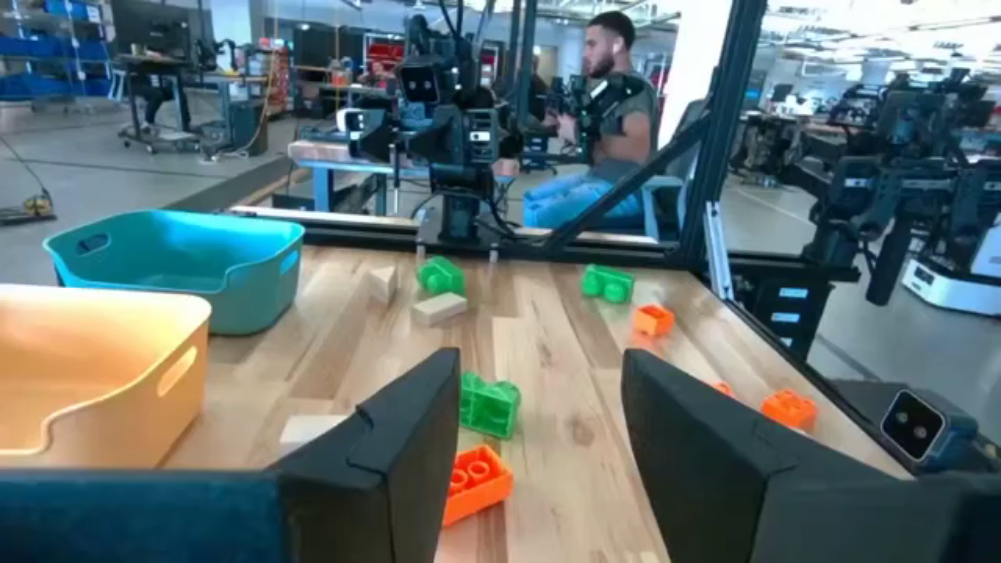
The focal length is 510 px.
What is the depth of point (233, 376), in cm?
42.3
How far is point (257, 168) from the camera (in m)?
4.165
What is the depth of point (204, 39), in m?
4.050
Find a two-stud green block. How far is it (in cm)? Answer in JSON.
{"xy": [606, 282], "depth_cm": 65.0}
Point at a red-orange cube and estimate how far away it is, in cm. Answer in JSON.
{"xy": [654, 319], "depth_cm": 55.6}
